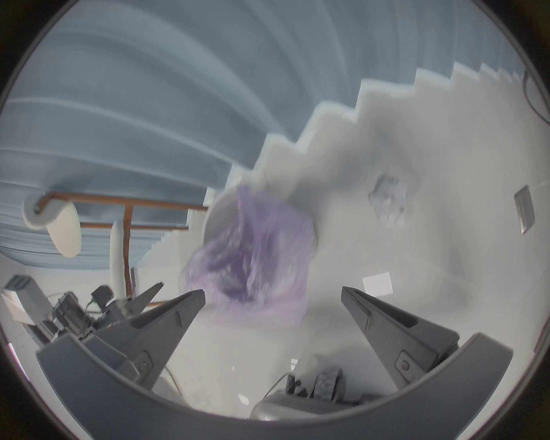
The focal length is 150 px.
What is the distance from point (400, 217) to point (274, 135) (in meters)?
0.472

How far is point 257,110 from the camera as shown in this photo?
0.310 m

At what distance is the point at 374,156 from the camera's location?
342 mm

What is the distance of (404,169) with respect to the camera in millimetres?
295

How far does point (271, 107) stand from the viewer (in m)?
0.299

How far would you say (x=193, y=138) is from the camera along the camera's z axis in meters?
0.323

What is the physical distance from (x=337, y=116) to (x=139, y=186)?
2.509ft

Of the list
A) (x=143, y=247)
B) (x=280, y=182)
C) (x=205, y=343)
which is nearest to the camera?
(x=280, y=182)

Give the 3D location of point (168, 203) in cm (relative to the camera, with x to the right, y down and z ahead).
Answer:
(-39.6, -6.3, 48.4)

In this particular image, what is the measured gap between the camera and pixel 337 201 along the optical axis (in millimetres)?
400

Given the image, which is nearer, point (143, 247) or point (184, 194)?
point (184, 194)

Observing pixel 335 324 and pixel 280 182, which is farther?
pixel 280 182

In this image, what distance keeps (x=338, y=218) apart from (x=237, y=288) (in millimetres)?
313

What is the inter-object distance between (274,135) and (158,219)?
0.716 metres

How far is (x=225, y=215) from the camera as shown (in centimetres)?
34.4

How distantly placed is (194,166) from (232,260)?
0.397 meters

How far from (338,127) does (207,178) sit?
1.649 ft

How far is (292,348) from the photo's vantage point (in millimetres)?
425

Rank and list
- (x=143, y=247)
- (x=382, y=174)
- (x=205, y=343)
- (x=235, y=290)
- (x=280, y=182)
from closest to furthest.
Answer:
(x=235, y=290)
(x=382, y=174)
(x=280, y=182)
(x=205, y=343)
(x=143, y=247)

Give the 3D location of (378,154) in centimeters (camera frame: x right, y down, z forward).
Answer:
(28.9, -18.0, 33.6)

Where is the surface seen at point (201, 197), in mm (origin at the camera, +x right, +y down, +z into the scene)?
(-365, -117, 704)

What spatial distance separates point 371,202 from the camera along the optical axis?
33.8 centimetres

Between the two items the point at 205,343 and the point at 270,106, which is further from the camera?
the point at 205,343
